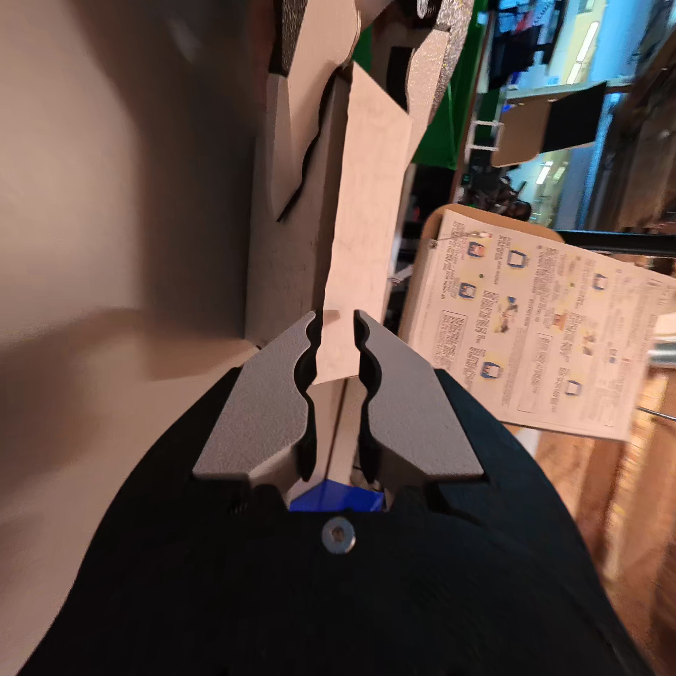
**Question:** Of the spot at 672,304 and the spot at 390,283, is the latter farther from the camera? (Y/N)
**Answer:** N

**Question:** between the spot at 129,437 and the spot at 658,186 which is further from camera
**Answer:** spot at 658,186

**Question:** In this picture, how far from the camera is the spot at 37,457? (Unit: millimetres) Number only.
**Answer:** 131

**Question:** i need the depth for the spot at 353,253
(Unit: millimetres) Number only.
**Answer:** 151

